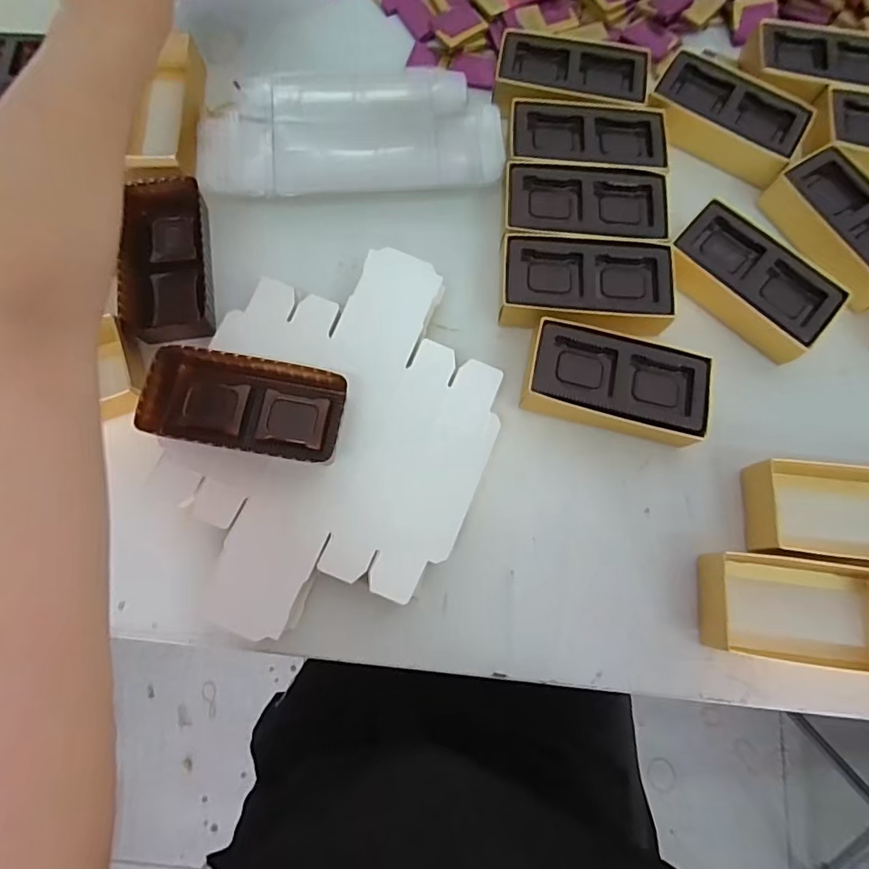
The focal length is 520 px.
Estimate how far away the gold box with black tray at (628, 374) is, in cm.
33.9
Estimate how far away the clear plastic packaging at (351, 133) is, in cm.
37.9
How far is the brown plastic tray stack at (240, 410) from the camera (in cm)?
31.3
